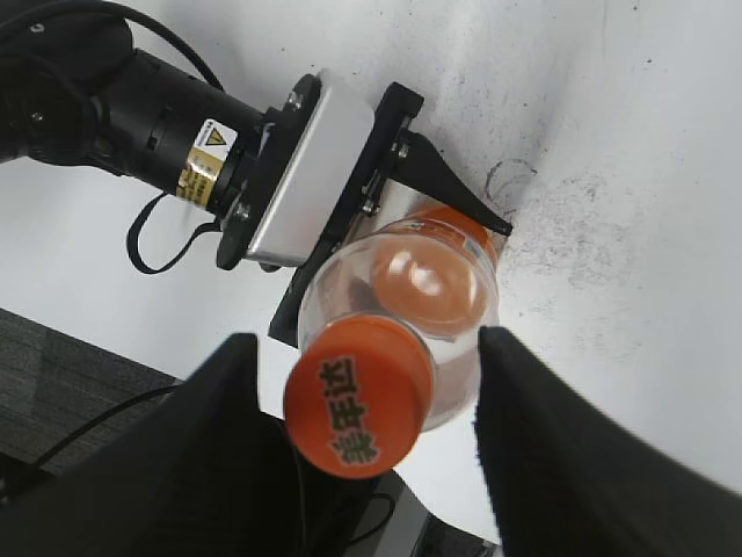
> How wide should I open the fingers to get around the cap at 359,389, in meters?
0.026 m or so.
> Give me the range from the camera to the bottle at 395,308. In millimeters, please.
146 mm or so.
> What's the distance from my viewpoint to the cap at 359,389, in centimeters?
Around 10.6 cm.
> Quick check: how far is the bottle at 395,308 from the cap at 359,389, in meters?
I'd say 0.043 m.
